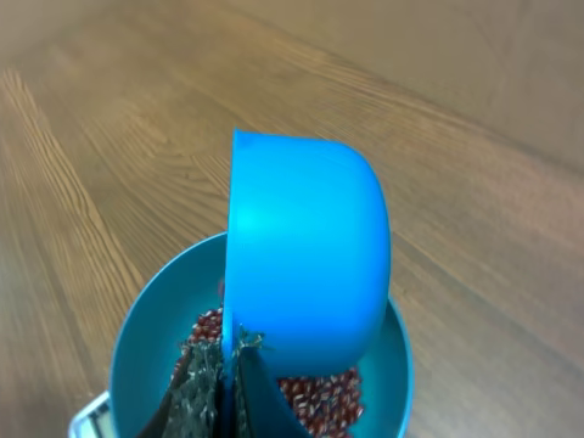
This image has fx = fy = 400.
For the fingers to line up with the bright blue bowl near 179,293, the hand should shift four centimetres to the left.
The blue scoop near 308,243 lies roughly three centimetres from the fingertips.
